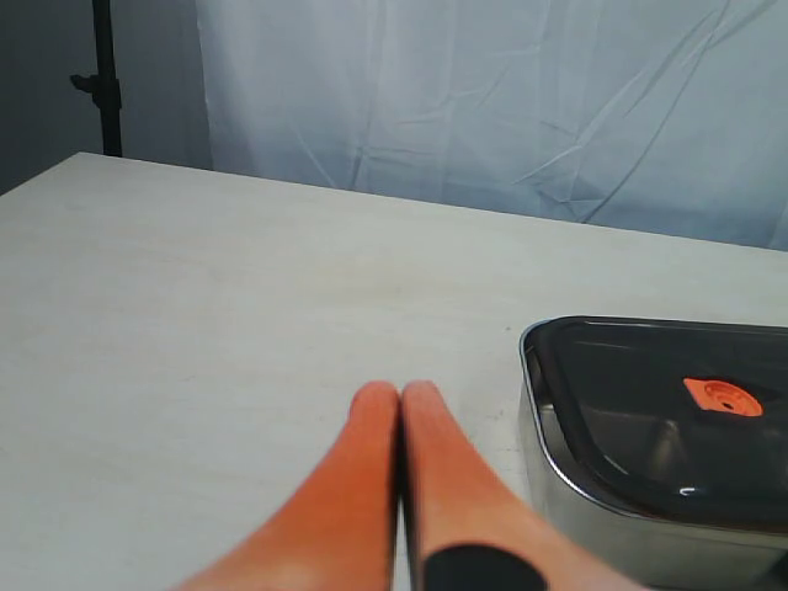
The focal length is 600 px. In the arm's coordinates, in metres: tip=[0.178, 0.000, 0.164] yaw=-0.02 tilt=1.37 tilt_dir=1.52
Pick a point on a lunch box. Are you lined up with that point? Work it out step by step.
Lunch box: at (642, 523)
Where the gripper would land if lowered straight down: below the image
Gap right in the image ≈ 0.129 m
Gap up in the image ≈ 0.086 m
Image right, in the arm's axes = (cos(yaw), sin(yaw)) = (cos(-0.02), sin(-0.02)) = (1.000, -0.020)
Image up, in the arm's axes = (-sin(yaw), cos(yaw)) = (0.020, 1.000)
Move = gap right × image right + gap up × image up = 0.129 × (1.000, -0.020) + 0.086 × (0.020, 1.000) = (0.131, 0.083) m
Target = tip + move = (0.178, 0.000) + (0.131, 0.083) = (0.309, 0.083) m
Length of the move = √(0.131² + 0.083²) = 0.155 m
Lined up (within 0.02 m)? 0.155 ≥ 0.02, so no
